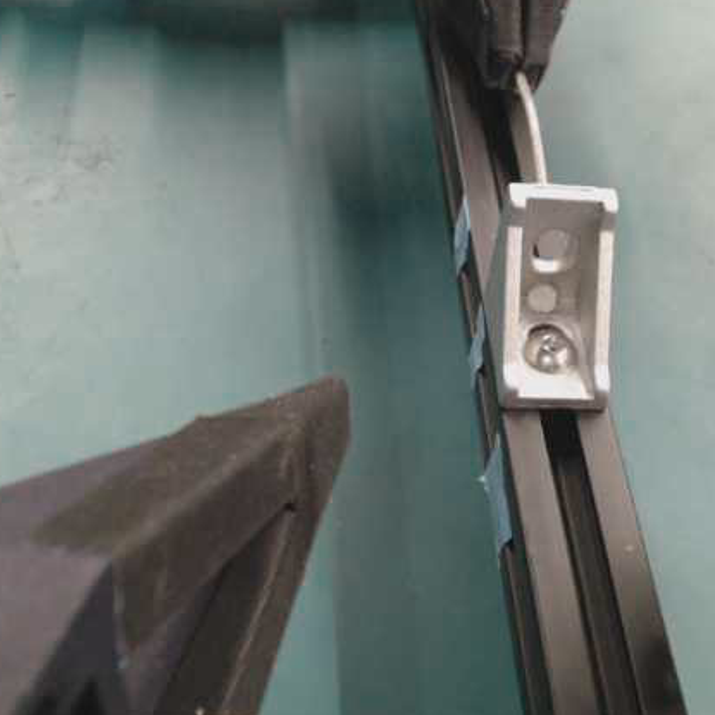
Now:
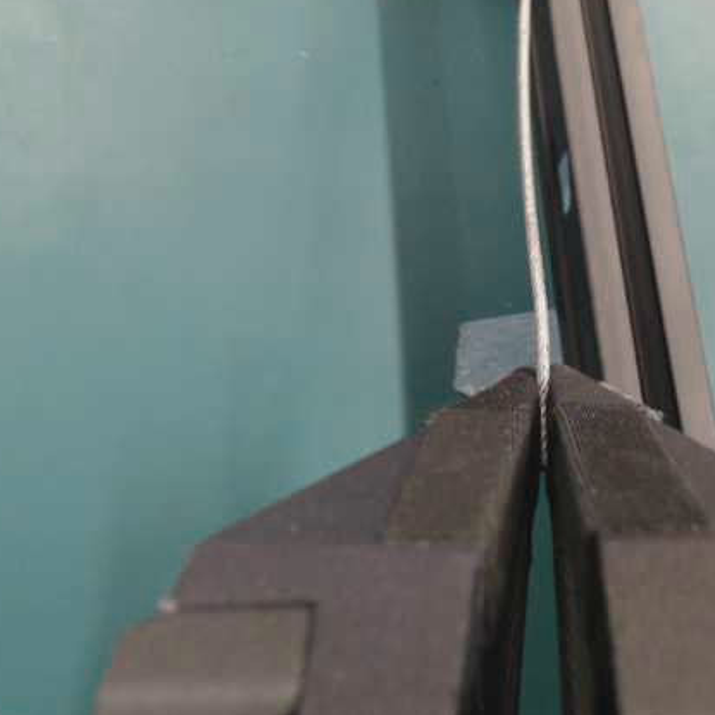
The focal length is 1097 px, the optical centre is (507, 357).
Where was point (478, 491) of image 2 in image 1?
on the gripper
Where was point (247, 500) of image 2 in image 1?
out of view
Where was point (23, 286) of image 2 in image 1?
out of view
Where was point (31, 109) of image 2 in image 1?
out of view
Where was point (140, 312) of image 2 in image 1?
out of view
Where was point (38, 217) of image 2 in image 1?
out of view
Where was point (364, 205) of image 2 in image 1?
out of view
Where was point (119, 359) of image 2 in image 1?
out of view
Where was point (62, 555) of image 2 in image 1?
out of view
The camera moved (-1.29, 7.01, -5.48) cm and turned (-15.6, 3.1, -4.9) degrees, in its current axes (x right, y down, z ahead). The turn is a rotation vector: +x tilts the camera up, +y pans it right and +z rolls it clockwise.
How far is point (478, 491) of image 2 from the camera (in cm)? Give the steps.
Match in image 1: it moves with the camera, so can't triangulate
Depth ≈ 10.8 cm
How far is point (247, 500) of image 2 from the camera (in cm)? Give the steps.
Match in image 1: out of view, so can't triangulate
Depth ≈ 19.7 cm
